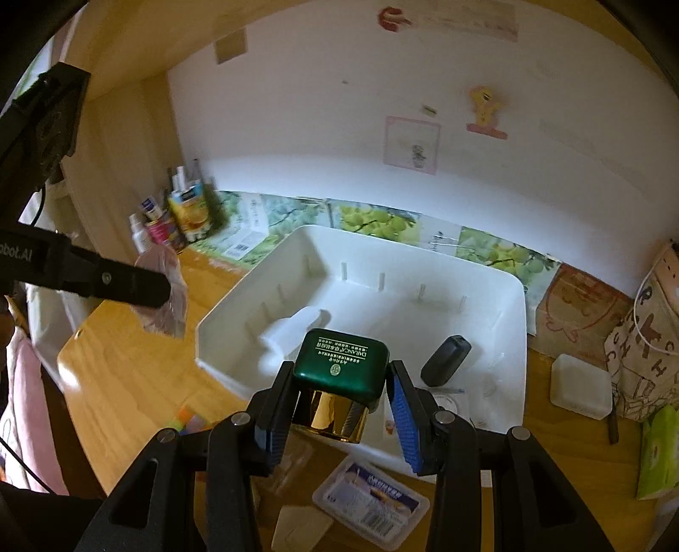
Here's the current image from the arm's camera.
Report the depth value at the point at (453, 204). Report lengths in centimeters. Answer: Approx. 30.7 cm
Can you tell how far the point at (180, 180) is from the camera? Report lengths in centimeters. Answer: Approx. 44.4 cm
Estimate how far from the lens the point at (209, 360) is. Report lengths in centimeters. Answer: Approx. 25.6 cm
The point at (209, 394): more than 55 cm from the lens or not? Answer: No
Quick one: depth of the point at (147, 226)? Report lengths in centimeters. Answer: Approx. 44.0 cm
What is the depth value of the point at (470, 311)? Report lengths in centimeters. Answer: Approx. 32.6 cm
